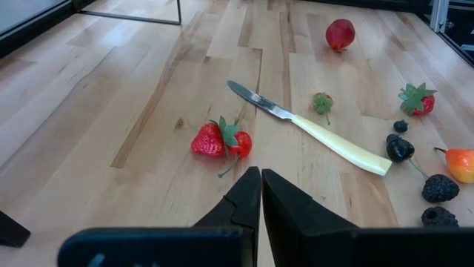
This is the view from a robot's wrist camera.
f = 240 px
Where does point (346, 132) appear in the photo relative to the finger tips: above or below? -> above
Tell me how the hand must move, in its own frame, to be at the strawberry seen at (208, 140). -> 0.039 meters to the left, 0.026 meters down and 0.114 meters forward
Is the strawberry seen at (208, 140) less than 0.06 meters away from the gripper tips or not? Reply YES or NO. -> NO
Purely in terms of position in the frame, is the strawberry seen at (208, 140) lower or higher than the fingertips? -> higher
